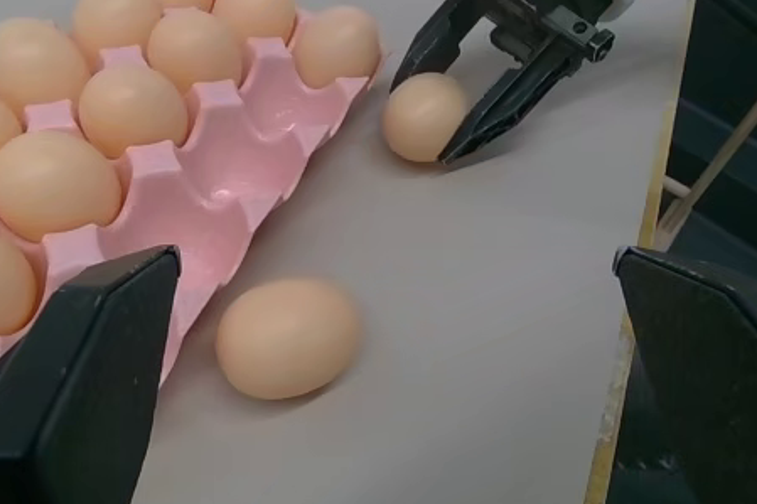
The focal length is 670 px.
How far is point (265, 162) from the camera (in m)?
0.26
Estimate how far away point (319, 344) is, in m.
0.20
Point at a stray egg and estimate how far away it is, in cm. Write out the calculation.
Pixel: (289, 336)
Opposite edges: (218, 361), (359, 314)
Span in the image = √((359 − 218)² + (361 − 314)²) = 149 px
Physical span ≈ 4.7 cm
Distance = focal length × physical span ÷ span in the image = 670 × 4.7 ÷ 149 = 21.1 cm
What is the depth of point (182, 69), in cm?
25.9
